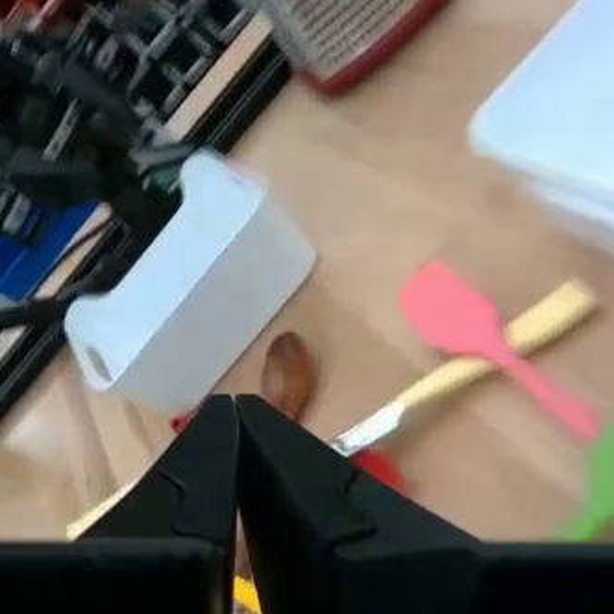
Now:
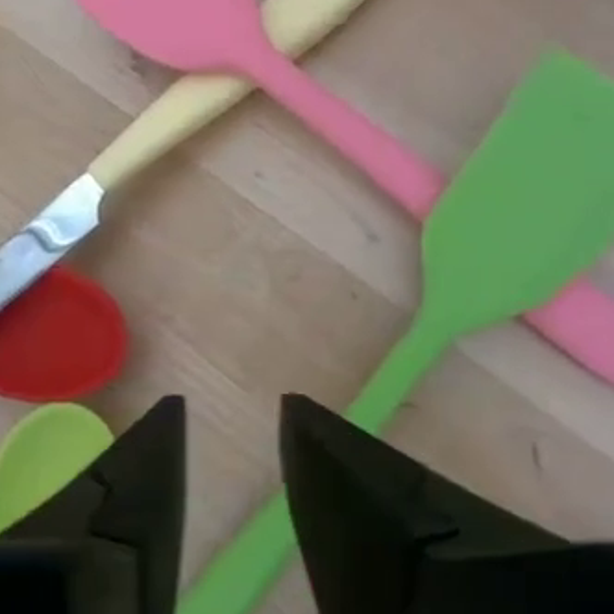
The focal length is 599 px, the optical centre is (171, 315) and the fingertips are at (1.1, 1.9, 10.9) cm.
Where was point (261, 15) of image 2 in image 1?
[504, 331]
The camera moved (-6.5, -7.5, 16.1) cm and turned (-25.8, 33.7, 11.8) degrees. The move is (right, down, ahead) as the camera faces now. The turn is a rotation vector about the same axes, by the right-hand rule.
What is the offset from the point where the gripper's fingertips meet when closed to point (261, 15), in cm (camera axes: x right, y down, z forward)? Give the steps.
Match in image 1: (504, 331)
Lens distortion: small
Without the rotation = (504, 331) rotated by (25.8, -33.7, -11.8) degrees = (100, 22)
Parallax in x = 100 - 261 = -161 px
Pixels from centre = 100 - 171 = -71 px
Depth = (focal length · move right - pixels from centre · move ahead) / parallax = (599 · (-6.5) - (-71) · 16.1) / (-161) = (-3893.5 - (-1143.1)) / (-161) = -2750.4 / (-161) = 17.1 cm
Right of the camera = (x - centre x) · depth / focal length = (261 - 171) · 17.1 / 599 = 2.6 cm
Down from the camera = (y - centre y) · depth / focal length = (15 - 315) · 17.1 / 599 = -8.6 cm
Offset = (right, down, depth) - fingertips = (2.6, -8.6, 17.1) - (1.1, 1.9, 10.9) = (1.5, -10.5, 6.2) cm
Is that point where the fingertips would close? no
